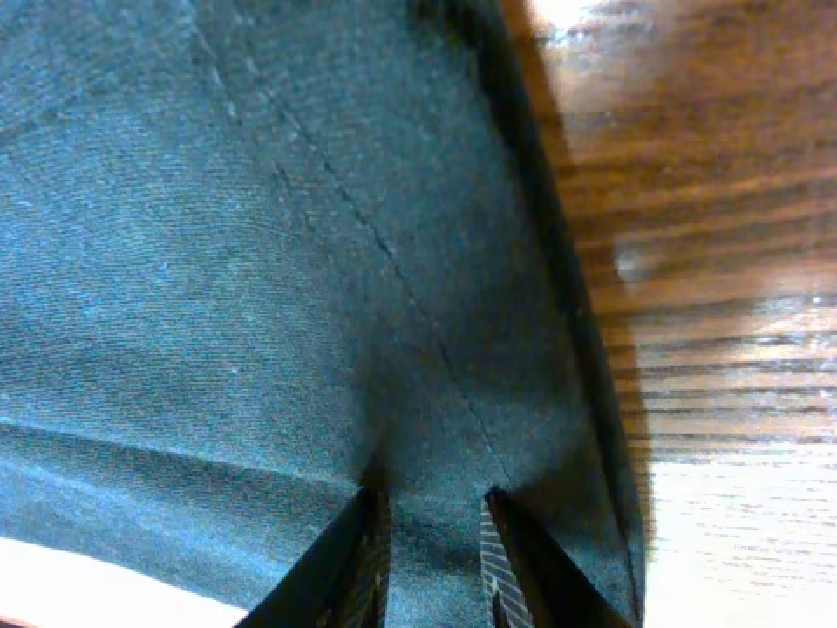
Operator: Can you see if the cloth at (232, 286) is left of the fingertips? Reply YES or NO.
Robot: YES
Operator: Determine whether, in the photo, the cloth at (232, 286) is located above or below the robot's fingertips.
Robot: Above
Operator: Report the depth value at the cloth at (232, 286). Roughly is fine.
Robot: Roughly 3 inches
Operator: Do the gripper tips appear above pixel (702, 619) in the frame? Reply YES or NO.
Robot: YES
